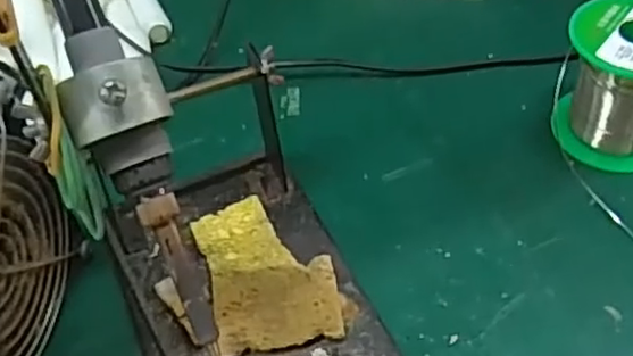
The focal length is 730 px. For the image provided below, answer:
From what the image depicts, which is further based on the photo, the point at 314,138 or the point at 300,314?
the point at 314,138

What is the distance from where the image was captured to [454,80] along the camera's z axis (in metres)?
0.44

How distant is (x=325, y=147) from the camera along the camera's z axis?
0.42 meters

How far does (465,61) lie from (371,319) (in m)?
0.19

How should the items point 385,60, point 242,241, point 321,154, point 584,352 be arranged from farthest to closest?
point 385,60
point 321,154
point 242,241
point 584,352

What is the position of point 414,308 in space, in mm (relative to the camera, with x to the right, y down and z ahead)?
(46, 61, 345)

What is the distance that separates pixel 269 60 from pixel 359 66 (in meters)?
0.13

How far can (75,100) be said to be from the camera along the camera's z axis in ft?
0.72

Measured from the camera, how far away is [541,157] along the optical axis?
1.306 ft

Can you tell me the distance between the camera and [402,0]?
1.652ft

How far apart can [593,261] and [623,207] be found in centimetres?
4.0

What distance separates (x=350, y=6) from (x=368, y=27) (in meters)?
0.03

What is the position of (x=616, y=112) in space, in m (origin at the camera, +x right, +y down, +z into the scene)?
(0.160, -0.035, 0.381)

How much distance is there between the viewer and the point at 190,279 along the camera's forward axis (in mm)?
241

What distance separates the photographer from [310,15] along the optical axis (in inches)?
19.71

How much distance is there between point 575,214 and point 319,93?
6.61 inches

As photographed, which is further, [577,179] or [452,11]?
[452,11]

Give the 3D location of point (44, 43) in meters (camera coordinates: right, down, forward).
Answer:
(-0.169, -0.084, 0.465)

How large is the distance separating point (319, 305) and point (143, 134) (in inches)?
5.15

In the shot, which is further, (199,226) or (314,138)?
(314,138)

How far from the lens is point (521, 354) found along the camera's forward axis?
0.32 m

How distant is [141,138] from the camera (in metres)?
0.23

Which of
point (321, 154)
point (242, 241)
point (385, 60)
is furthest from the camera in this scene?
point (385, 60)
